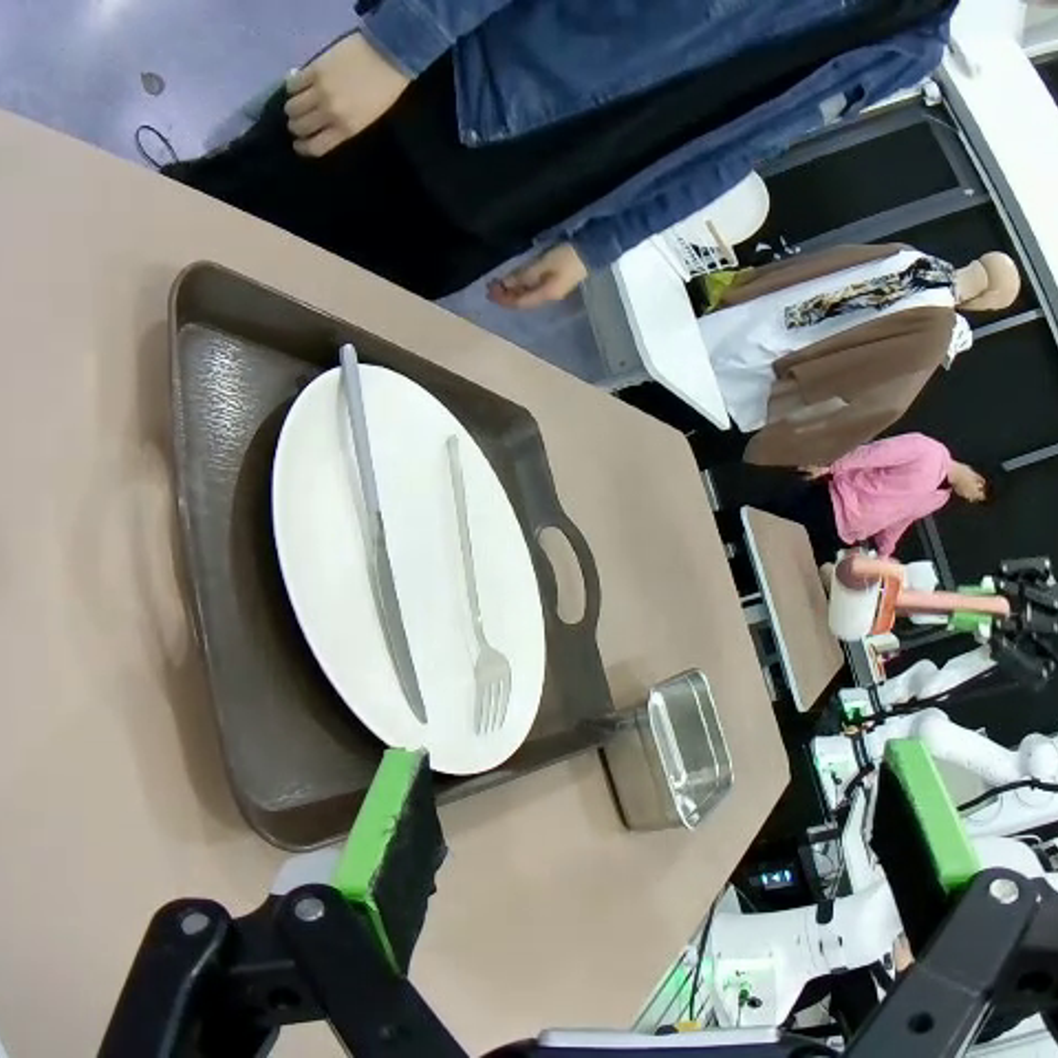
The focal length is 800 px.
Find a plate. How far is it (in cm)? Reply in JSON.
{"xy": [318, 505], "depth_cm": 39.7}
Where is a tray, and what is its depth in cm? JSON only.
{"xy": [243, 342], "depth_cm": 39.0}
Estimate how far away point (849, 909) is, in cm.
104.2
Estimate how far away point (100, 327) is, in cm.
30.0
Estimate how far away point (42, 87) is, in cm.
106.7
